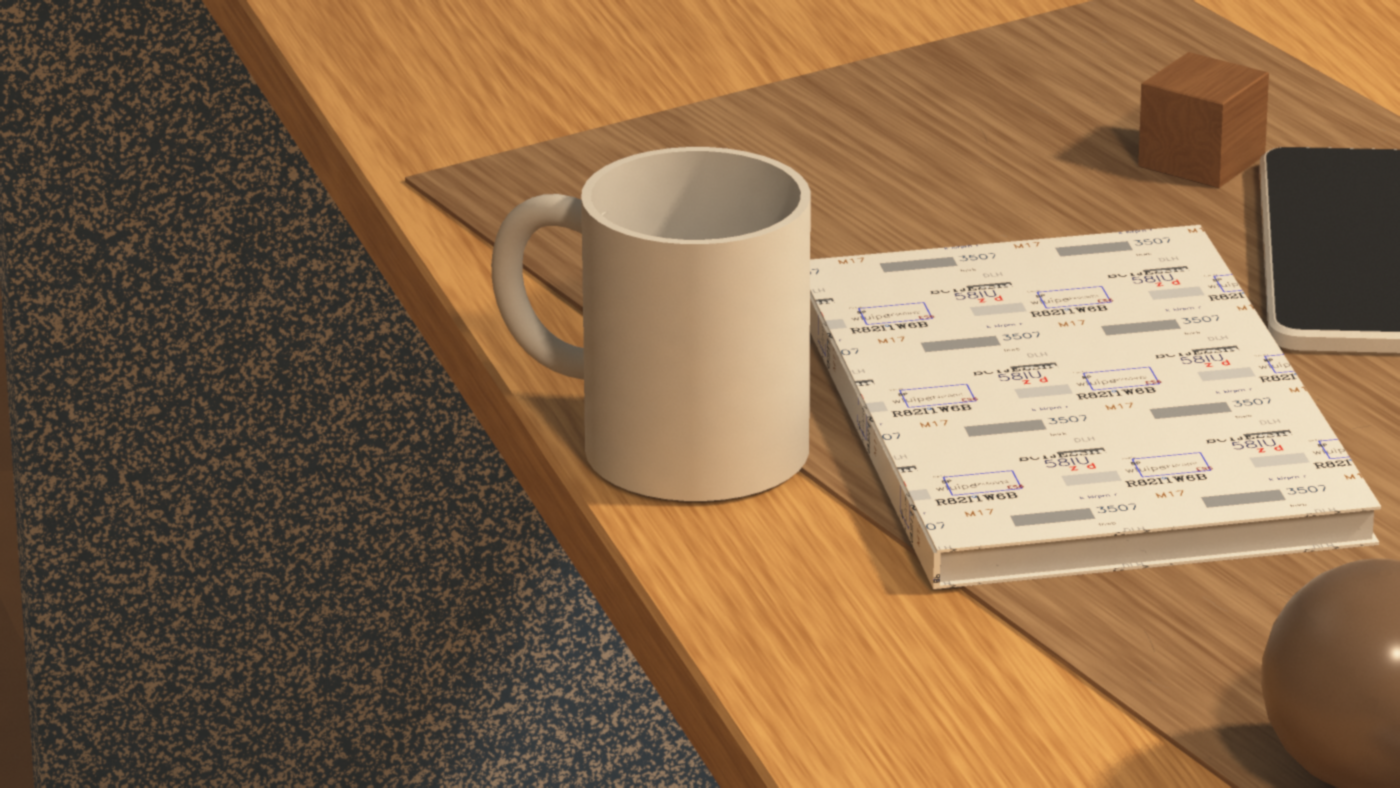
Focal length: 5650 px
**Question:** Quick sanity check: the surface at (261, 731) more than 1 m out from the camera?
**Answer:** yes

**Question:** Checking: how far is the block at (1203, 119) from my camera right now in metres?
**Answer:** 1.95 m

**Question:** For this photo, is the surface at (290, 640) or the book at (1080, 408) closer to the camera?
**Answer:** the book at (1080, 408)

**Question:** Guess how far the mug at (681, 318) is from the lens. I need it in metres.
**Answer:** 1.73 m

